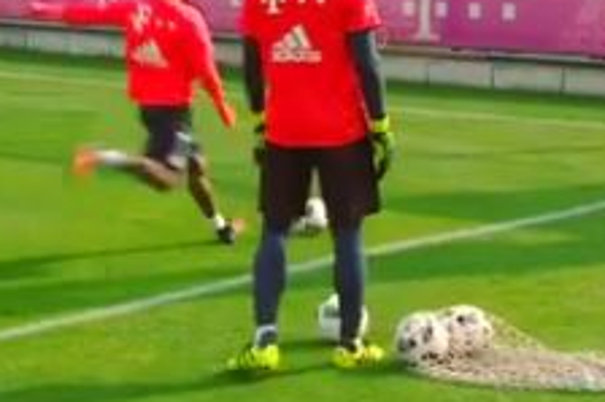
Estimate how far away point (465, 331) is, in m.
6.125
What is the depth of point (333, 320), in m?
6.445
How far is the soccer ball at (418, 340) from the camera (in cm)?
604.3
